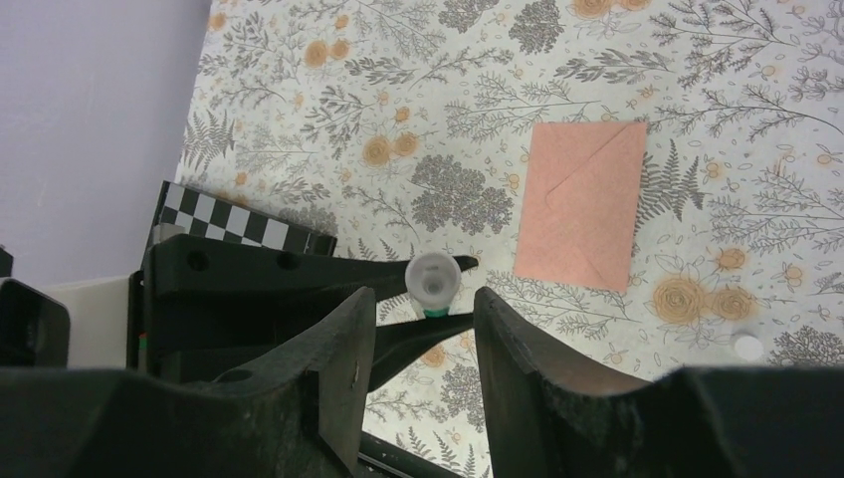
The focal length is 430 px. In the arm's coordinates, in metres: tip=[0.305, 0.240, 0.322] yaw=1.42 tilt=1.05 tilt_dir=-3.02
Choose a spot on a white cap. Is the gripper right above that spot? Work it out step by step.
White cap: pixel (432, 273)
Going straight down, the gripper lands at: (561, 294)
Gap right in the image ~ 0.000 m
Gap up in the image ~ 0.009 m
Image right, in the arm's axes = (cos(yaw), sin(yaw)) = (cos(1.42), sin(1.42)) = (0.150, 0.989)
Image up, in the arm's axes = (-sin(yaw), cos(yaw)) = (-0.989, 0.150)
Move = gap right * image right + gap up * image up = 0.000 * (0.150, 0.989) + 0.009 * (-0.989, 0.150) = (-0.009, 0.001) m
Goal = tip + move = (0.305, 0.240) + (-0.009, 0.001) = (0.296, 0.241) m
Length of the move = sqrt((-0.009)**2 + 0.001**2) = 0.009 m
Lined up (within 0.02 m)? 0.009 < 0.02, so yes
